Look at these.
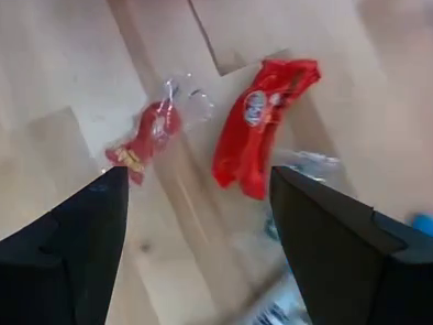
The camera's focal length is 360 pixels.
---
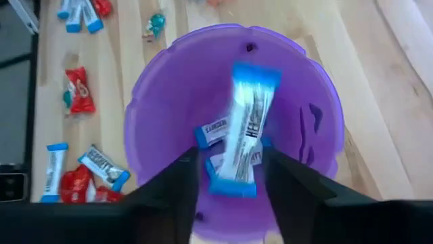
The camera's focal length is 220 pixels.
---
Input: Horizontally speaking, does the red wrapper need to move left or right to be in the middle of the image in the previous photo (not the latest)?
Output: left
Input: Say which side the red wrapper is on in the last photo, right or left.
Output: left
